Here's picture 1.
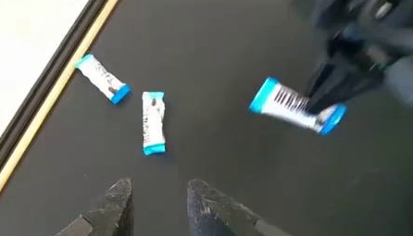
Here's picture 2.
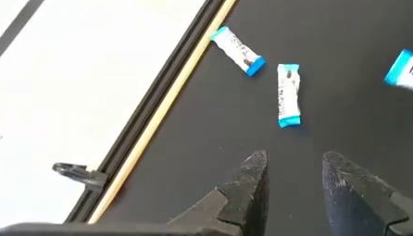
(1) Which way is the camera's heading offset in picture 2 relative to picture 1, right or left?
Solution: left
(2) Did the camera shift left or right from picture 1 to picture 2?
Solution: left
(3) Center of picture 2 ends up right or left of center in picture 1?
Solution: left
